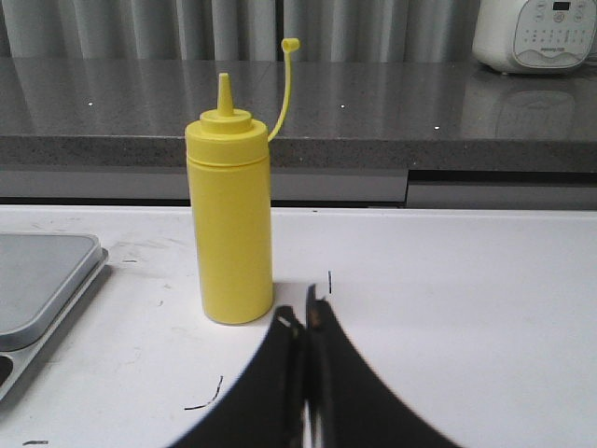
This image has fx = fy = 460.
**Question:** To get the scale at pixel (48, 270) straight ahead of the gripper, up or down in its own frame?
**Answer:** Down.

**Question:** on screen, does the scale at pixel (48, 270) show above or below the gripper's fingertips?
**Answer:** Above.

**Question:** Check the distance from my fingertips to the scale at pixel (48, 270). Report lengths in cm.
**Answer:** Approx. 35.6 cm.

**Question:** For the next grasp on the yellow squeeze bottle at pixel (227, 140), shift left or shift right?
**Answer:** Left.

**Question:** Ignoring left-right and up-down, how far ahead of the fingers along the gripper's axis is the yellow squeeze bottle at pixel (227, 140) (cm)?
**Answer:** Approx. 22.0 cm.

